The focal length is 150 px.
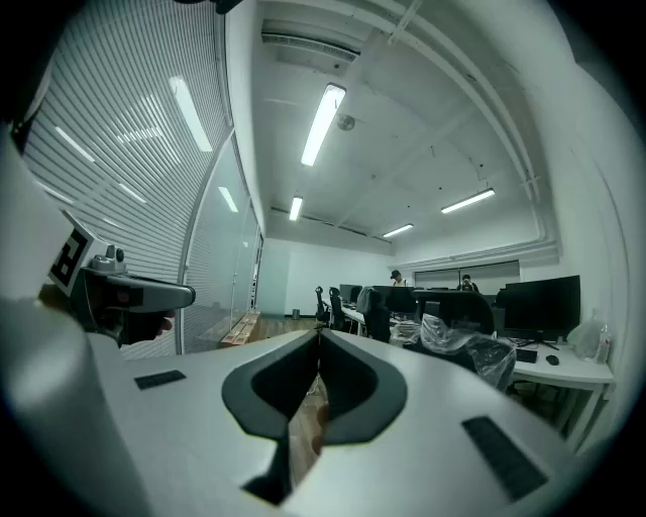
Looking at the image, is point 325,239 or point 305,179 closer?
point 305,179

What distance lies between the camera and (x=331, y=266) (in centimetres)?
550.4

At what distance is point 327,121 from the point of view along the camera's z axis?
1347 millimetres

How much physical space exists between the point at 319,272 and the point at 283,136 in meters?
4.109

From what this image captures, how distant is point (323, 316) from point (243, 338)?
2251mm

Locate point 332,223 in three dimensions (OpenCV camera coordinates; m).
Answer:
(0.360, -1.263, 5.776)

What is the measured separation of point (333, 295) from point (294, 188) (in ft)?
9.717

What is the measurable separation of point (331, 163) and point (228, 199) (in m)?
2.291

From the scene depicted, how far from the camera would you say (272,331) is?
11.042ft

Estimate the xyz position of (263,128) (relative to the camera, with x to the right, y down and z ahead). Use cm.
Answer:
(-101.5, -219.5, 208.2)

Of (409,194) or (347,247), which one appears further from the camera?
(347,247)

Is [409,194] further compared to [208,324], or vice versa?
[409,194]

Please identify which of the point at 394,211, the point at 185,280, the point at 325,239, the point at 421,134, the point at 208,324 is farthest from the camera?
the point at 325,239

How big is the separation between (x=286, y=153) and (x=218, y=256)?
2.475m

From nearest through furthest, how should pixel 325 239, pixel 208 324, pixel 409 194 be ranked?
1. pixel 208 324
2. pixel 409 194
3. pixel 325 239

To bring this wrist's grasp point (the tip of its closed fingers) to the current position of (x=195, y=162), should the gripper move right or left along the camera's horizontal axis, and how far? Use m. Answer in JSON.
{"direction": "left", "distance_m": 0.814}

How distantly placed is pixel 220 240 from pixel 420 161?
11.390 ft

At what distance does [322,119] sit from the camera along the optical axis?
1327 mm

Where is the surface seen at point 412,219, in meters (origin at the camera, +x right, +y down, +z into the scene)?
(3.029, -1.258, 4.709)

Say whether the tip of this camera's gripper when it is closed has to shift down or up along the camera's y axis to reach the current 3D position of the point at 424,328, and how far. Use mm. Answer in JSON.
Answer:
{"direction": "down", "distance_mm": 207}

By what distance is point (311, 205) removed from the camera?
4.782 m

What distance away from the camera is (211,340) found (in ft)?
3.976

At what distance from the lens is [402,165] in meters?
2.463

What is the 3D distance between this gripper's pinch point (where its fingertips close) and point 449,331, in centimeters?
53.6

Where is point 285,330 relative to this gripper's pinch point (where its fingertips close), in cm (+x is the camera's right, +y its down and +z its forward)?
(-93.9, 179.2, 343.2)

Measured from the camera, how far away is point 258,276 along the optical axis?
15.381 feet

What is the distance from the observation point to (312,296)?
5.093 metres
